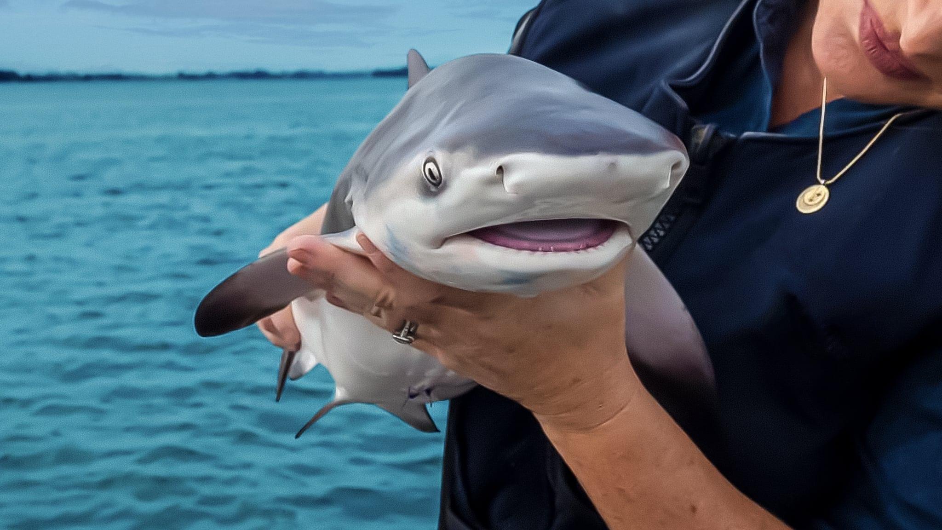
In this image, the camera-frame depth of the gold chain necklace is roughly 78.5 centimetres.
